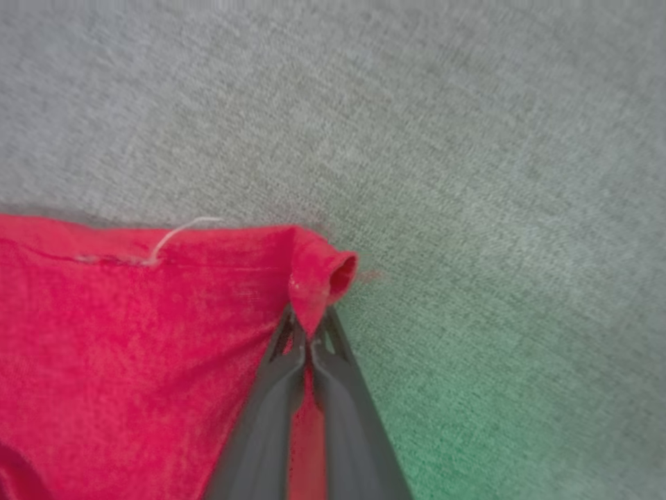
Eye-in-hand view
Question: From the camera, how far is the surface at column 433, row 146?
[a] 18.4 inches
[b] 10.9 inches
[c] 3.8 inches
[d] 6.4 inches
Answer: c

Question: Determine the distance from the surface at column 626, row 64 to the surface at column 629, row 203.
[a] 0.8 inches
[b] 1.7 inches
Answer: b

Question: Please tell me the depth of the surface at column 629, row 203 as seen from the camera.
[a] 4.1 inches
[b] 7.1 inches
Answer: a

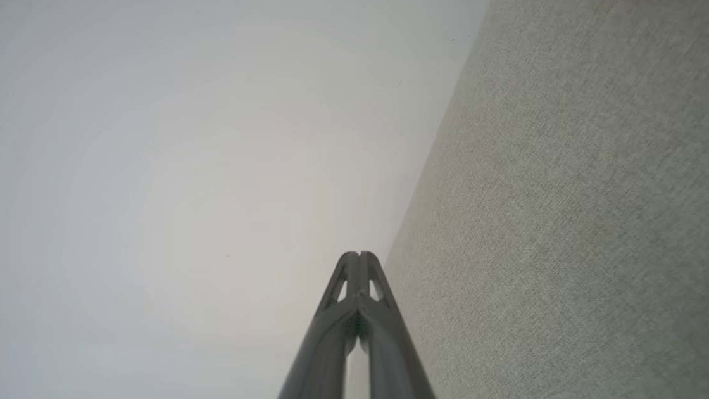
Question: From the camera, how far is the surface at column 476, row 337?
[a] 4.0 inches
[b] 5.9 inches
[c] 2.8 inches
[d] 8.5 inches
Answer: d

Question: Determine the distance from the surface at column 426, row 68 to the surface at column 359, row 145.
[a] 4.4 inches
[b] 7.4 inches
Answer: b

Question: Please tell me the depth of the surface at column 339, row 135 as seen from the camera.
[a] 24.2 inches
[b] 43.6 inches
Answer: a

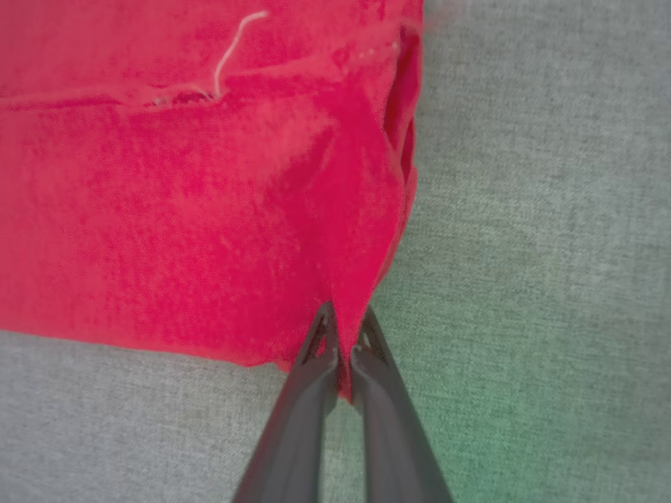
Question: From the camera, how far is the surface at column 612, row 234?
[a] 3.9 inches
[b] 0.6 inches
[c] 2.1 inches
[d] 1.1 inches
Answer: a

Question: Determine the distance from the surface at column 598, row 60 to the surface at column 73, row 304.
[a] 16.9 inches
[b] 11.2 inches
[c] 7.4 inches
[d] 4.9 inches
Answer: c

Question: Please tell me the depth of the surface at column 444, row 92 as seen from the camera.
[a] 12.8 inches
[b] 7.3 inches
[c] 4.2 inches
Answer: c

